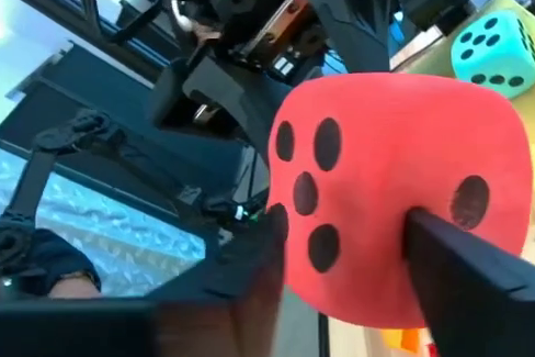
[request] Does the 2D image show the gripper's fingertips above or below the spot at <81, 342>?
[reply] above
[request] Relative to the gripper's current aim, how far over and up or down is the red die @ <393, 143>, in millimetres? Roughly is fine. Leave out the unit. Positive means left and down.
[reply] -9, -28
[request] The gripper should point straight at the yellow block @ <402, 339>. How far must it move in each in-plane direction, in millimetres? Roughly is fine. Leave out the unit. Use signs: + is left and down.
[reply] -79, 248
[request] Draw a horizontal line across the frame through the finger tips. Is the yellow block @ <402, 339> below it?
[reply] yes
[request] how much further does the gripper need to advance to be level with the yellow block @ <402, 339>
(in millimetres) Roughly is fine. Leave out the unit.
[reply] 189
